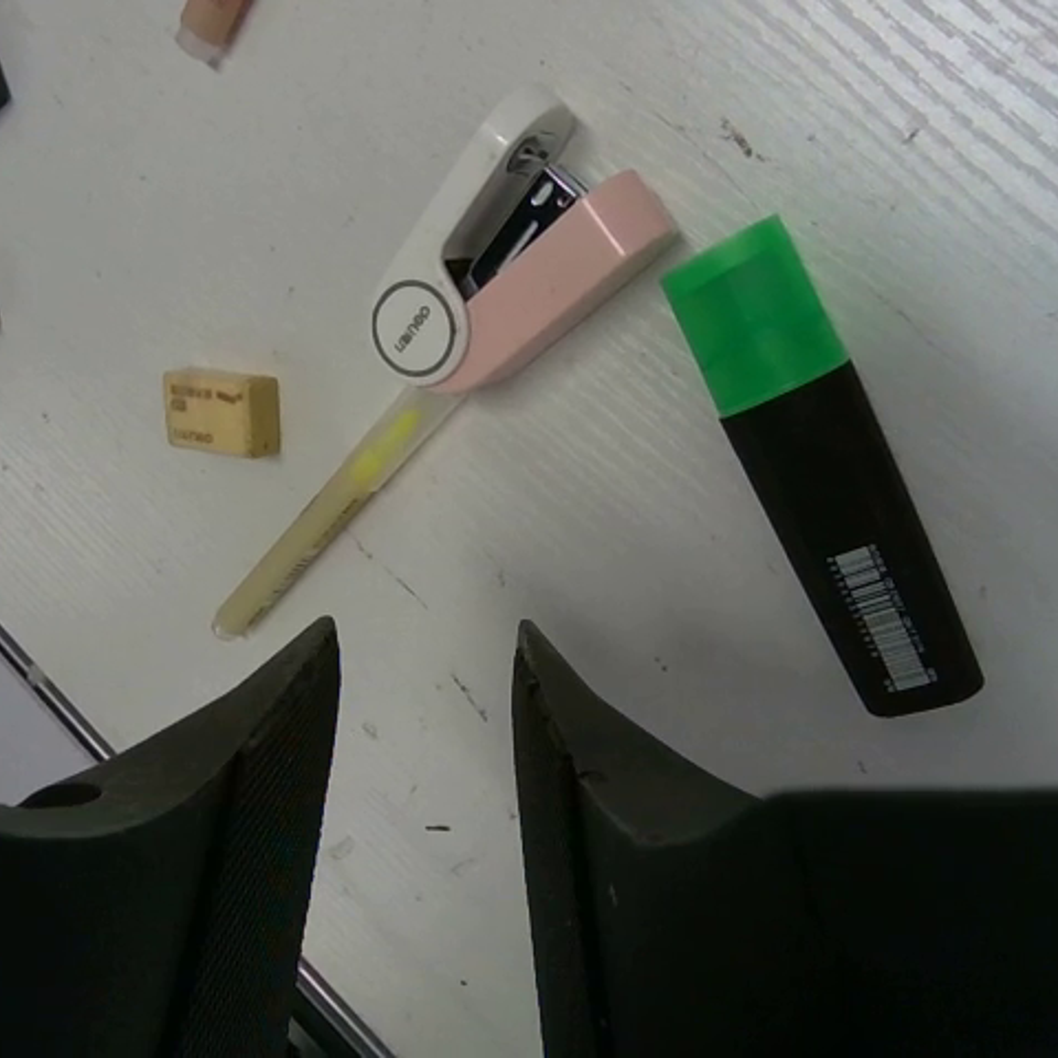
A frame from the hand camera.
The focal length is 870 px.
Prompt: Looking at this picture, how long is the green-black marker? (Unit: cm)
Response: 10.3cm

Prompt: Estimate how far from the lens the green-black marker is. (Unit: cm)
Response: 16.8cm

